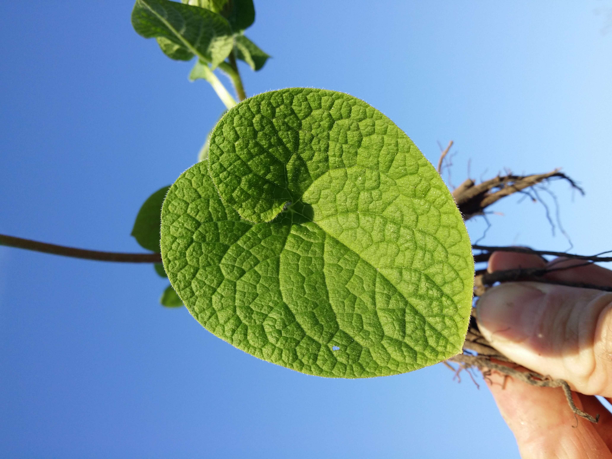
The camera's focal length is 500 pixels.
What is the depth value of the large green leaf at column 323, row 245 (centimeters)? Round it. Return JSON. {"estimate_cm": 11}
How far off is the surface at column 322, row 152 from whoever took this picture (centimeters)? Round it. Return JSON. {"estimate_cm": 11}
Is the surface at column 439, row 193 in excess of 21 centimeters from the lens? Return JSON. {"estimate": false}
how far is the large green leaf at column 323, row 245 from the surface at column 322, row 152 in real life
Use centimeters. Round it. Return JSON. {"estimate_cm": 2}
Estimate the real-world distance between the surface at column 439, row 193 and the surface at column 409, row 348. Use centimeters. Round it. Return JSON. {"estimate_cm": 3}
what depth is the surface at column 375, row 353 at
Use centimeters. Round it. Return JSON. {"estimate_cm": 11}
